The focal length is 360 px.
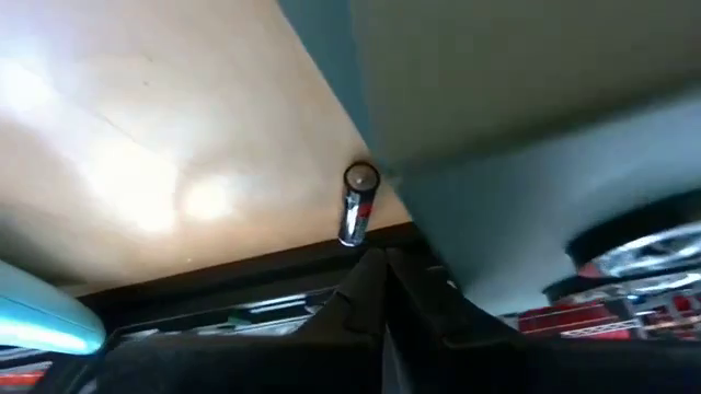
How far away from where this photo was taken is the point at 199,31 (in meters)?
0.060

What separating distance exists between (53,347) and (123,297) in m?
0.041

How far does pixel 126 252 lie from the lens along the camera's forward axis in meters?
0.140

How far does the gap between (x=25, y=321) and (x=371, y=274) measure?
0.359 ft

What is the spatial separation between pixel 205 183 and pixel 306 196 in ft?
0.104

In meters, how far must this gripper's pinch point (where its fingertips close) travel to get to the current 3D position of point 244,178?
0.049

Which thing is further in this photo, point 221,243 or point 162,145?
point 221,243

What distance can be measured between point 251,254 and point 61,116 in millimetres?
98

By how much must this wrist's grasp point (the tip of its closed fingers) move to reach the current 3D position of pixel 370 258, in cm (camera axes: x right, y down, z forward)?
(-0.6, -0.3, -1.4)

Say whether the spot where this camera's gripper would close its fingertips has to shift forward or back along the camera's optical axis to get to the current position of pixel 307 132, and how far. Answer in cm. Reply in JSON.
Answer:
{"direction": "back", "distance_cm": 2.1}

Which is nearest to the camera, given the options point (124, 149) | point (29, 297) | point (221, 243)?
point (124, 149)

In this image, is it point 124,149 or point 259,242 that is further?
point 259,242

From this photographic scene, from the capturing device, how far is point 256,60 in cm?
6.7

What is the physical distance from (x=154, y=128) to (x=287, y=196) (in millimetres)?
47

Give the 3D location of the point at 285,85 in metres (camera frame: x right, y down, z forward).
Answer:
(-0.014, -0.024, 0.074)

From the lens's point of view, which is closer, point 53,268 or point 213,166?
point 213,166

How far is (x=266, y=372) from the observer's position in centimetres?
3.5

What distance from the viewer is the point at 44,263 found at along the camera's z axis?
139mm

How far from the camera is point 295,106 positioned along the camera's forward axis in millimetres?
79

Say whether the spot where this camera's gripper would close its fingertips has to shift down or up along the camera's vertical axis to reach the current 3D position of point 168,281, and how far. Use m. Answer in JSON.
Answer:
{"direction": "down", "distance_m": 0.021}

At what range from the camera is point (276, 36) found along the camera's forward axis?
0.206 feet

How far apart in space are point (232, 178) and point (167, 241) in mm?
54

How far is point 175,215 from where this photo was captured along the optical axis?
0.118 m

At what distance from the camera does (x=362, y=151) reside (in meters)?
0.098

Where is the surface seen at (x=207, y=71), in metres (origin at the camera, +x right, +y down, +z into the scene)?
(-0.028, -0.025, 0.068)

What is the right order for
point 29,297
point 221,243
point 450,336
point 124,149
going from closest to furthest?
point 450,336 → point 124,149 → point 29,297 → point 221,243

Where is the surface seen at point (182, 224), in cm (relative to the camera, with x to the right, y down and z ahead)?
(-6.1, 0.9, 12.5)
